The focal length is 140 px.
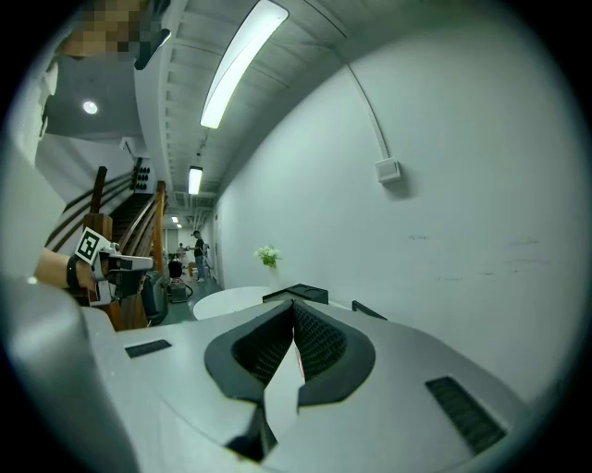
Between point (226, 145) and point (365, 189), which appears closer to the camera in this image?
point (365, 189)

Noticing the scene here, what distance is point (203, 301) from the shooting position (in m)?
0.703

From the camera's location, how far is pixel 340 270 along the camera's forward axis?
0.701 meters

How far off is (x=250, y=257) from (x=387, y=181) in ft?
4.890

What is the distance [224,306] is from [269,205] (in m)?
0.870

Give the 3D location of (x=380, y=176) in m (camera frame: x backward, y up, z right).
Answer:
(-0.504, 0.239, 0.358)

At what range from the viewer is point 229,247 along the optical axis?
221.1 cm

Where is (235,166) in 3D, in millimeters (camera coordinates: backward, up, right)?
(-2048, 1103, -977)

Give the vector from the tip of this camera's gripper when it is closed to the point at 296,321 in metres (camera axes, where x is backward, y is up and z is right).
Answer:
(0.008, -0.015, 0.008)

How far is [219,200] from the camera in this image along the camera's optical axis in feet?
9.345

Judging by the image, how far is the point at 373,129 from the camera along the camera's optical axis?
53.3cm

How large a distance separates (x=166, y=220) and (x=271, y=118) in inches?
179.19

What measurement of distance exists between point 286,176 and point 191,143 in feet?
6.037

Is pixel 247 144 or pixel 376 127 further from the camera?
pixel 247 144

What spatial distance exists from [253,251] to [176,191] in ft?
9.891

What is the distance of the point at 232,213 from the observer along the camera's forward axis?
206.7 cm

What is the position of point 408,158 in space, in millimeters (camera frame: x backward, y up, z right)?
(-440, 313, 470)

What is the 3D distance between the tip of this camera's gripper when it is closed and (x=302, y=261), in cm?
82.8

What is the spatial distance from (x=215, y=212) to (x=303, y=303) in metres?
3.764

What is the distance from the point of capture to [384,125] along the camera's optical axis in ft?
1.604

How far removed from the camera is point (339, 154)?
68.5 centimetres

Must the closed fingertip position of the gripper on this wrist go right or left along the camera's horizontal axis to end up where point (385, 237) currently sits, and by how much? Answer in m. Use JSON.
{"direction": "right", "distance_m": 0.396}

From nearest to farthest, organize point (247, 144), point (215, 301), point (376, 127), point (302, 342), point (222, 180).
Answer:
point (302, 342), point (376, 127), point (215, 301), point (247, 144), point (222, 180)

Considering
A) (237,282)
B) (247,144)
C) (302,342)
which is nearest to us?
(302,342)

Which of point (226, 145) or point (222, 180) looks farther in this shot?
point (222, 180)

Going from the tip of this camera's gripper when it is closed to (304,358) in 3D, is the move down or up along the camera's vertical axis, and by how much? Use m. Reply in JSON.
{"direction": "down", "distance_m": 0.041}

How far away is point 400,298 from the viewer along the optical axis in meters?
0.472
